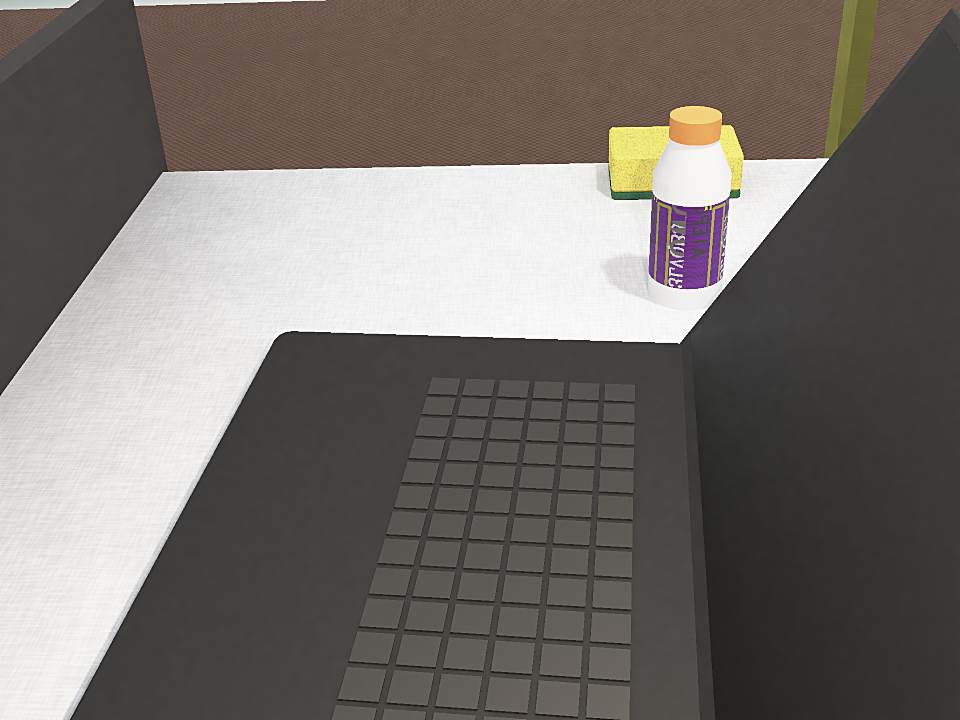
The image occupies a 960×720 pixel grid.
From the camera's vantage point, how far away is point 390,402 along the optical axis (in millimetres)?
598

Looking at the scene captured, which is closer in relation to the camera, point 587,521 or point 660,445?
point 587,521

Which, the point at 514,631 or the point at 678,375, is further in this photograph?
the point at 678,375

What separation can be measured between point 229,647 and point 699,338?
30.2cm

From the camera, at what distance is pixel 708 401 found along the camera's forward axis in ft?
1.823

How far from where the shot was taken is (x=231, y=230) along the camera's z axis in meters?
0.817

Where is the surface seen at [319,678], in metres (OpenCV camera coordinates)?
(-0.063, 0.125, 0.437)

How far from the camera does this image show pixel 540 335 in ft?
2.209

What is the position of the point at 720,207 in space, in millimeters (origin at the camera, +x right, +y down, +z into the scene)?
(143, -90, 660)

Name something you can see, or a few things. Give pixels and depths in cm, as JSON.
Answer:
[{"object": "bottle", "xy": [689, 212], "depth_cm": 65.6}]

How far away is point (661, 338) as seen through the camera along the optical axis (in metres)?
0.665

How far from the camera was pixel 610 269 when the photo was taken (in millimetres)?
741

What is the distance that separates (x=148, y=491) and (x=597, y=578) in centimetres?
23.4

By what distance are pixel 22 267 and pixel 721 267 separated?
425mm

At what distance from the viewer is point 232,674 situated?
44.1 centimetres

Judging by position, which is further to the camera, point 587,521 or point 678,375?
point 678,375

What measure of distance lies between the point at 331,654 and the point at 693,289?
1.128ft

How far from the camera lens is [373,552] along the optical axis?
0.498 meters
